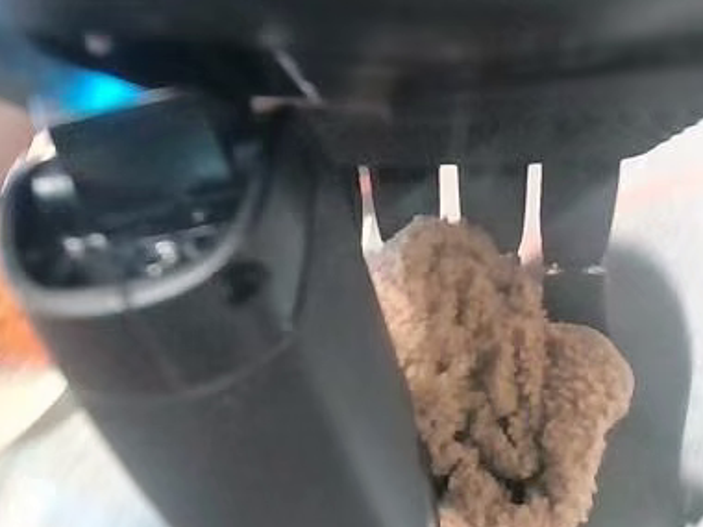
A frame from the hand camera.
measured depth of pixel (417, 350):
9.2cm
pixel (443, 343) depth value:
9.2cm
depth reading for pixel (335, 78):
5.6cm
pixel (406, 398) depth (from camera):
7.8cm
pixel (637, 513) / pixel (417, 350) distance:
9.9cm
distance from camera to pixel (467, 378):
9.0cm
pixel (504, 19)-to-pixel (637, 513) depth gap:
9.1cm
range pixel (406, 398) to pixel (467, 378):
1.7cm
